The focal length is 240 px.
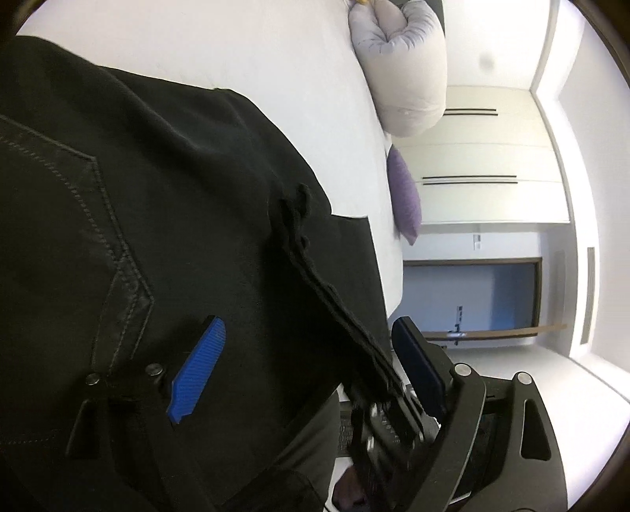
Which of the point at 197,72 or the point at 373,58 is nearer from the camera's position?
the point at 197,72

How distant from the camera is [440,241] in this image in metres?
2.805

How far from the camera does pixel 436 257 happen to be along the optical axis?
2.875 m

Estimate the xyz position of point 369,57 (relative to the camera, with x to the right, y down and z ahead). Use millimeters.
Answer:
(277, -908, 801)

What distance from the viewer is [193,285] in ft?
0.456

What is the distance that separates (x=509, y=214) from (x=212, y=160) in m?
3.259

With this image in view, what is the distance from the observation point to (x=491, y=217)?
229.0cm

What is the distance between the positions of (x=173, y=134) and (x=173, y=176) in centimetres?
2.6

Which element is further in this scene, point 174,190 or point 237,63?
point 237,63

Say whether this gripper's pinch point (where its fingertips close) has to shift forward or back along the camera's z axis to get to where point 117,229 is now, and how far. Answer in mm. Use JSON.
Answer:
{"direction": "back", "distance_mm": 34}

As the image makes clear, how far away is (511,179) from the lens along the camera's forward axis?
6.779 ft

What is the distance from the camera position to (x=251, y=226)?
7.12 inches

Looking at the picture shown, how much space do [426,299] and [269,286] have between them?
325.4 cm

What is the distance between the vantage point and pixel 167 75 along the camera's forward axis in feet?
0.389

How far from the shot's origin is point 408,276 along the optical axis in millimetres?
3065

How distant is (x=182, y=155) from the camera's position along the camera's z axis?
0.123m

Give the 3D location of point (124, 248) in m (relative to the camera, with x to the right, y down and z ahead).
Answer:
(-0.095, -0.005, 0.100)

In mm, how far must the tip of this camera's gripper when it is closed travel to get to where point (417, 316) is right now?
3324

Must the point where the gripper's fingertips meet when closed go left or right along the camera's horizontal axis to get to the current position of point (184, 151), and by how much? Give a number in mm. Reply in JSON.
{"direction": "left", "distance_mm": 73}

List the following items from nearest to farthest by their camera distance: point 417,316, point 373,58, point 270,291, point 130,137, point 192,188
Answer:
point 130,137
point 192,188
point 270,291
point 373,58
point 417,316

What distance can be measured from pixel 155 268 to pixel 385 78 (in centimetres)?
123.1

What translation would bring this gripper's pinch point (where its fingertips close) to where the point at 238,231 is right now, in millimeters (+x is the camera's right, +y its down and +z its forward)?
(-50, -54, 41)

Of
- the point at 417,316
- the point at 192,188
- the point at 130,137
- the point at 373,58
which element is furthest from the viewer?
the point at 417,316

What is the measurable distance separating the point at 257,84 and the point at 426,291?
326.8 centimetres

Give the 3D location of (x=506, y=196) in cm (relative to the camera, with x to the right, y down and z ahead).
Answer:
(238.4, -74.4, 214.8)

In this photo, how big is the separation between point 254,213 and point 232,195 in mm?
24

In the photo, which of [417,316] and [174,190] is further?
[417,316]
